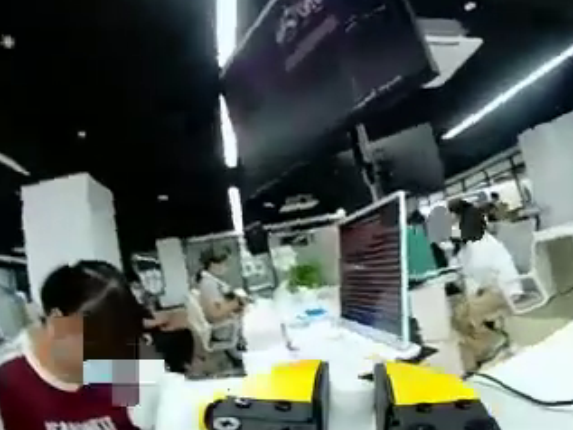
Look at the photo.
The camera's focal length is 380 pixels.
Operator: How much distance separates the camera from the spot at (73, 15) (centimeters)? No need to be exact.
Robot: About 225 centimeters
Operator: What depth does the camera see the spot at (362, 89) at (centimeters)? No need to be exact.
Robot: About 59 centimeters
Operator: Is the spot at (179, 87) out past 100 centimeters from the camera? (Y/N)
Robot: Y
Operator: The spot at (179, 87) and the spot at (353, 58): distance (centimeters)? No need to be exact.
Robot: About 327 centimeters
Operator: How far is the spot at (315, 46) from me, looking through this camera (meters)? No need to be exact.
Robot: About 0.67 meters
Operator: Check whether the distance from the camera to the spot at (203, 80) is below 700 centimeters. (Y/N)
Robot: Y
